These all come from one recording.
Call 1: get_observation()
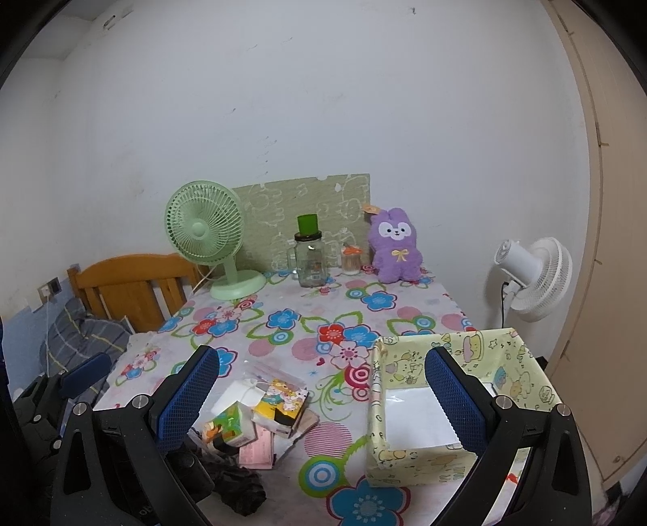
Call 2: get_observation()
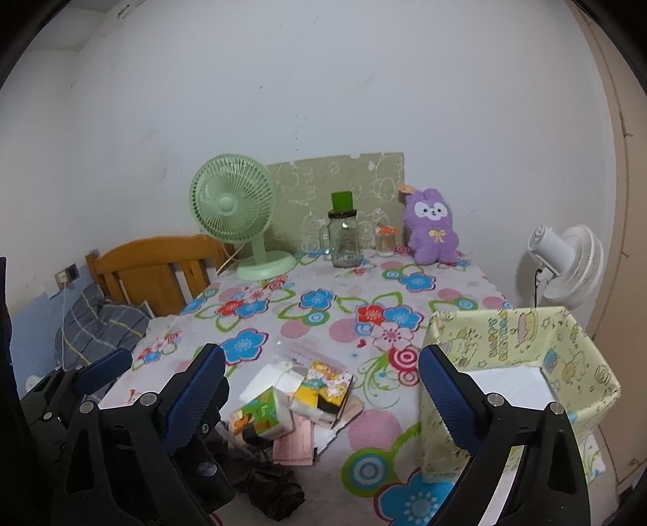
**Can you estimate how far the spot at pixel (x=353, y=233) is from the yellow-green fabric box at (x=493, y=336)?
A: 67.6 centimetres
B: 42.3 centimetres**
B

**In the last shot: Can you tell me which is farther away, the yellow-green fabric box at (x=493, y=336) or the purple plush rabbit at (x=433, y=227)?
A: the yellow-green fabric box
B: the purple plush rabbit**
B

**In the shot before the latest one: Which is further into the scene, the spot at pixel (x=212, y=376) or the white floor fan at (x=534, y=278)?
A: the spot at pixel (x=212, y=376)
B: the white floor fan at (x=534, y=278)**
B

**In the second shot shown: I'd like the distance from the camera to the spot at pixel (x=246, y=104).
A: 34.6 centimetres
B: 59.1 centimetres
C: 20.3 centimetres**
B

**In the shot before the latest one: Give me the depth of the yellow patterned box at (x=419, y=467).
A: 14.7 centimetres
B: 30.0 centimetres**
A

